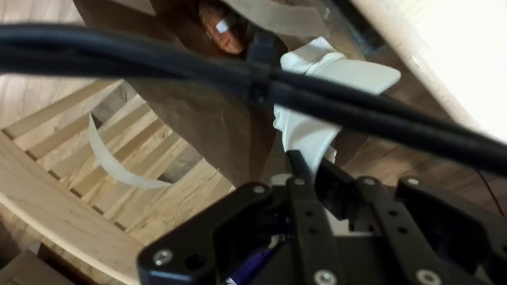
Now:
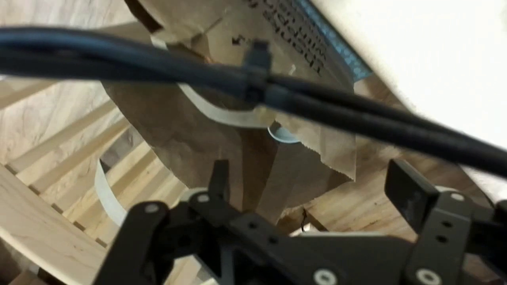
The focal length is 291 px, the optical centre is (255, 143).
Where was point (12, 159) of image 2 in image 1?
[8, 124]
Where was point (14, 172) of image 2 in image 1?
[11, 137]
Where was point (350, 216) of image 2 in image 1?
hidden
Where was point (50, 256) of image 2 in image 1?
[47, 220]
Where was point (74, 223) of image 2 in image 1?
[71, 190]
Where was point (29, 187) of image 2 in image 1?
[26, 152]
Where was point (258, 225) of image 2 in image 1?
on the gripper
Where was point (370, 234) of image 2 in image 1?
on the gripper
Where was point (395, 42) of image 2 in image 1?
out of view
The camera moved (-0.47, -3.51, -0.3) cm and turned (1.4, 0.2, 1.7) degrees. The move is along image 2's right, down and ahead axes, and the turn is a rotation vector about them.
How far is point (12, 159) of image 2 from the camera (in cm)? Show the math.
Same point in image 1: (8, 124)
Lens distortion: small
Corrected for the turn = (8, 124) rotated by (-1.4, -0.2, -1.7) degrees = (6, 138)
Disparity in y = 138 - 159 = -21 px
Pixels from centre = 138 - 143 = -5 px
Depth = (focal length · move down - pixels from centre · move ahead) / disparity = (291 · (-3.51) - (-5) · (-0.3)) / (-21) = (-1021.41 - 1.5) / (-21) = -1022.91 / (-21) = 48.7 cm
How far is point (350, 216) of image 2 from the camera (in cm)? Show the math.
Same point in image 1: hidden, so can't triangulate
Depth by eye ≈ 142.8 cm
